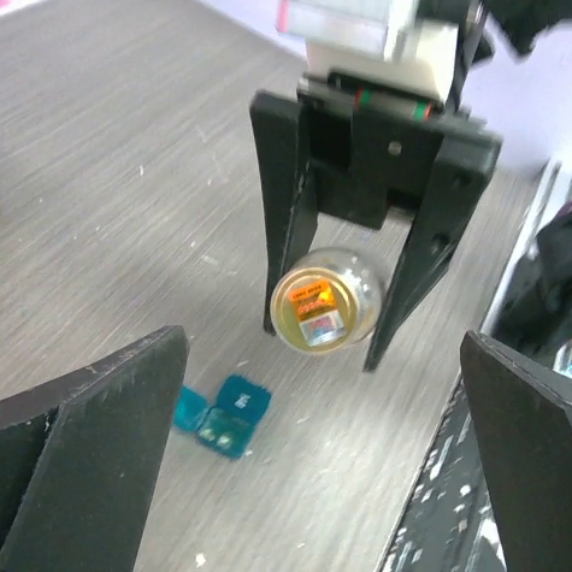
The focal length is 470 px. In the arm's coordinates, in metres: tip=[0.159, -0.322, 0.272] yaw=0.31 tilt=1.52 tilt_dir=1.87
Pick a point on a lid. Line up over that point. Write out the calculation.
Lid: at (313, 307)
Going straight down, the gripper lands at: (253, 505)
Gap right in the picture ≈ 0.003 m
Gap up in the picture ≈ 0.036 m
Picture right, in the arm's axes = (cos(yaw), sin(yaw)) = (cos(0.31), sin(0.31)) = (0.952, 0.305)
Picture up, in the arm's axes = (-sin(yaw), cos(yaw)) = (-0.305, 0.952)
Move = gap right × picture right + gap up × picture up = 0.003 × (0.952, 0.305) + 0.036 × (-0.305, 0.952) = (-0.008, 0.035) m
New position = tip + move = (0.159, -0.322) + (-0.008, 0.035) = (0.151, -0.287) m
Distance to move = √((-0.008)² + 0.035²) = 0.036 m
Lined up before the move (within 0.02 m)? 0.036 ≥ 0.02, so no
